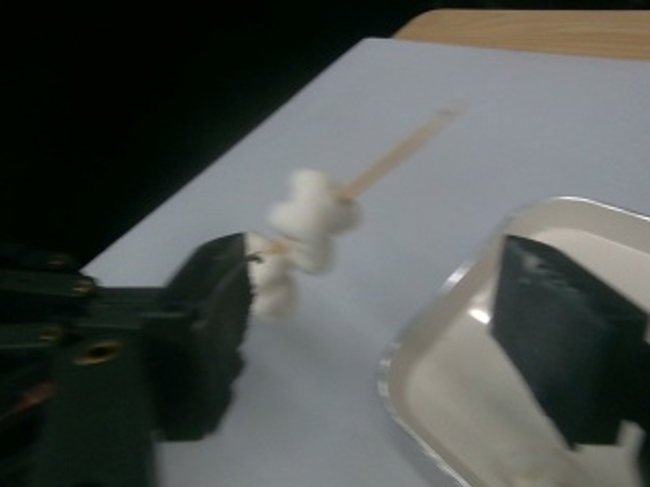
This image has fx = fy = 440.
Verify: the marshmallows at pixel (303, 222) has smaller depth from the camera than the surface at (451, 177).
yes
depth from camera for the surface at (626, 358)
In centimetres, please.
6.4 cm
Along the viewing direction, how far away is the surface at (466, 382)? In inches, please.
8.3 in
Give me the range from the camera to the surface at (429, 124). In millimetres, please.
357 mm
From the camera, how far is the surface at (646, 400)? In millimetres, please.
64 mm
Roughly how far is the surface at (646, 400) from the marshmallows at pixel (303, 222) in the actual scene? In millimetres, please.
78 mm
